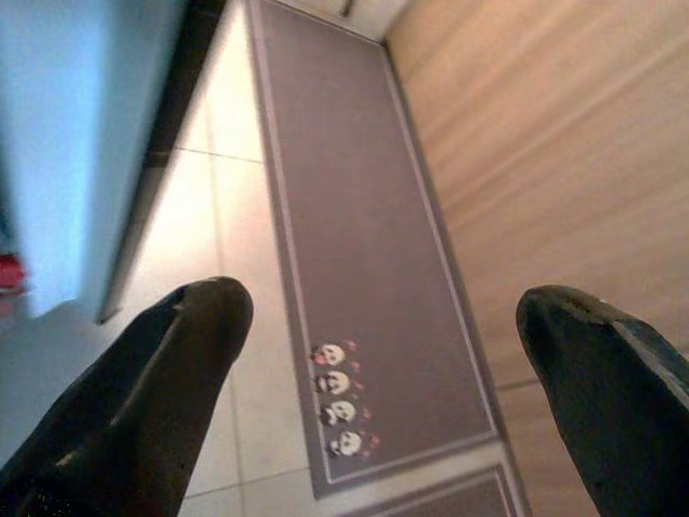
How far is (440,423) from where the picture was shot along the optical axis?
0.881m

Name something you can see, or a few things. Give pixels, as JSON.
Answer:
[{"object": "grey mat", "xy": [366, 248]}]

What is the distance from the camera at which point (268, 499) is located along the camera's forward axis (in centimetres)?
67.9

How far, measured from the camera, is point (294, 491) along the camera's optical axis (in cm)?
70.1

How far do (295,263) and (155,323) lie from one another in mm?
796

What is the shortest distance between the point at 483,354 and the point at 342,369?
365 mm

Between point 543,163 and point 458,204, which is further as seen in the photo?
point 458,204

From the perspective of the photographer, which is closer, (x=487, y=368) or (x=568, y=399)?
(x=568, y=399)

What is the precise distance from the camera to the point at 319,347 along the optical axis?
0.815m

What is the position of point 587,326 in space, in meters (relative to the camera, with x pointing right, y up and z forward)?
(0.043, -0.013, 0.076)

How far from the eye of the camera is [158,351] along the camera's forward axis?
0.218ft

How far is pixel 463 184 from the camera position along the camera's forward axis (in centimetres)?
105.0

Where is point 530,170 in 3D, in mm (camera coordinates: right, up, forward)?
(382, 171, 894)

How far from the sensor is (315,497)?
713mm

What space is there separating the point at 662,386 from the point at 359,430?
0.788 meters

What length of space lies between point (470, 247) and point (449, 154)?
9.65 inches

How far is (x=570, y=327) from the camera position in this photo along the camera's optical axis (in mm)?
81

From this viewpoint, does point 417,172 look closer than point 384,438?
No
